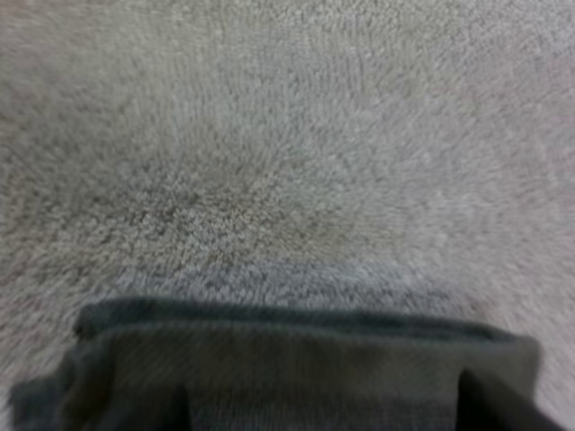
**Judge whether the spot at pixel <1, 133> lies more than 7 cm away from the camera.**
Yes.

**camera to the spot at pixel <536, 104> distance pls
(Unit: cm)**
Looks like 18.0 cm.

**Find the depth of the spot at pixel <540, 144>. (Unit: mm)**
Roughly 181 mm.

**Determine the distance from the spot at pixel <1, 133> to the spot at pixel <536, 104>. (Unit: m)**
That's roughly 0.162 m.

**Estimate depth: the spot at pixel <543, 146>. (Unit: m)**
It's roughly 0.181 m from the lens.

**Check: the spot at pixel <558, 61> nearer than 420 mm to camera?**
Yes.

